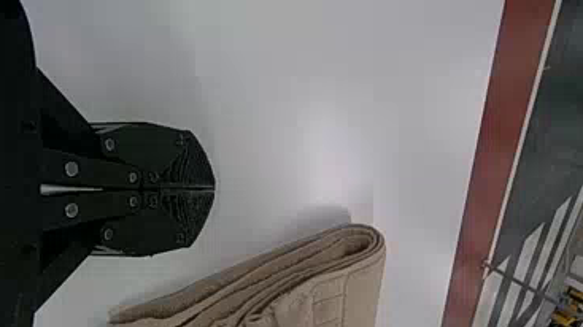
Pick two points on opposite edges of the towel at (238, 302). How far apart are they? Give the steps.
Actual span ≈ 19.9 cm
Endpoints: (148, 302), (377, 302)
Span in pixels = 377 − 148 = 229 px
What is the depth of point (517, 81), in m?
2.369
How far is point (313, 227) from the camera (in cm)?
31.5
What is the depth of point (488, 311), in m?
4.322
